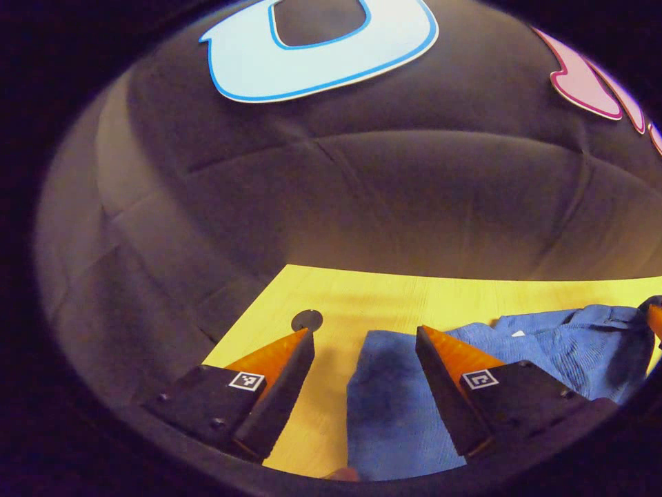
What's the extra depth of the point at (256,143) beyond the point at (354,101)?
9.3 centimetres
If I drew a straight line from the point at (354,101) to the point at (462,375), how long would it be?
28.8 centimetres
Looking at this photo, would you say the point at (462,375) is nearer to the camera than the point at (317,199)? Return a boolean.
true
